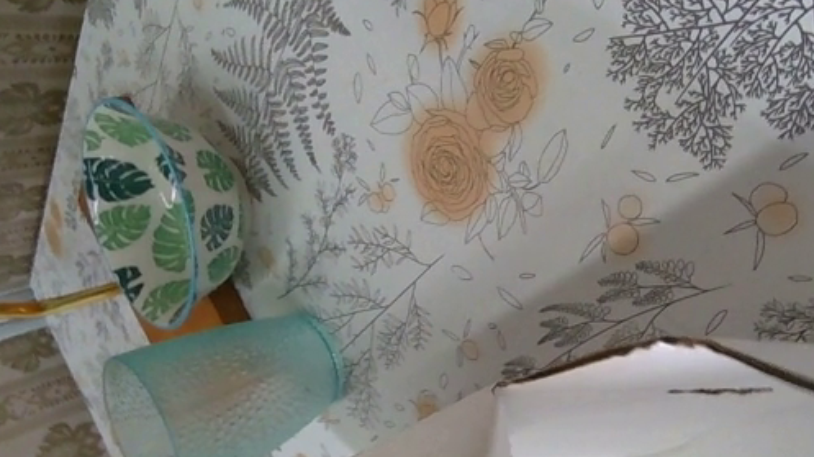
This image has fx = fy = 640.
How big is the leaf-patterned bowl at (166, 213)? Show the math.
True span ≈ 10.6 cm
Edges: (113, 97), (210, 292)
Apparent span = sqrt((210 - 113)^2 + (292 - 97)^2) = 218 px
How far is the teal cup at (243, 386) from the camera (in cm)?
30.4
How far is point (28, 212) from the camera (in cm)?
63.9
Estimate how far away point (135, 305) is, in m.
0.366
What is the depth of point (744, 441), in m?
0.192
